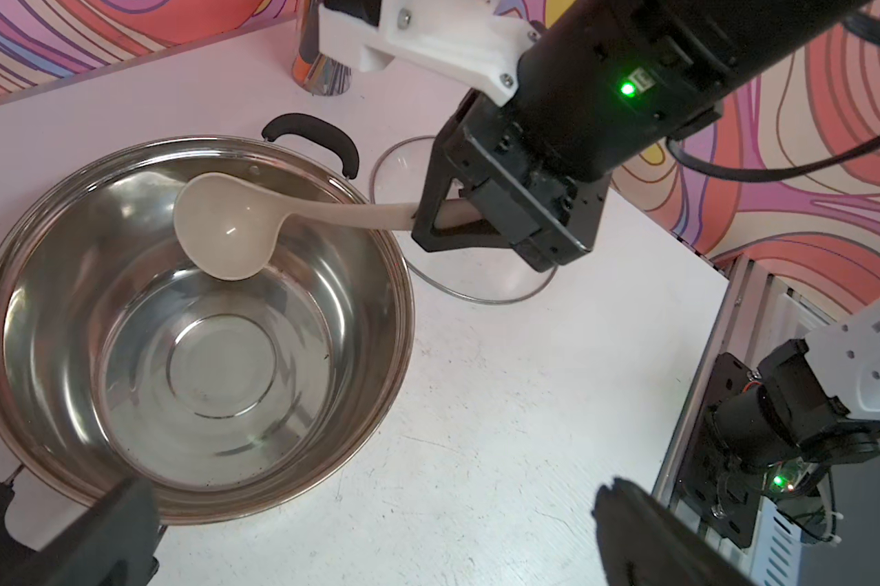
Which way should I jog the tool to line it up with the steel pot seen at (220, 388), left or right?
Left.
Robot self-check: advance 60 cm in gripper direction; still short of the steel pot? (Y/N)
N
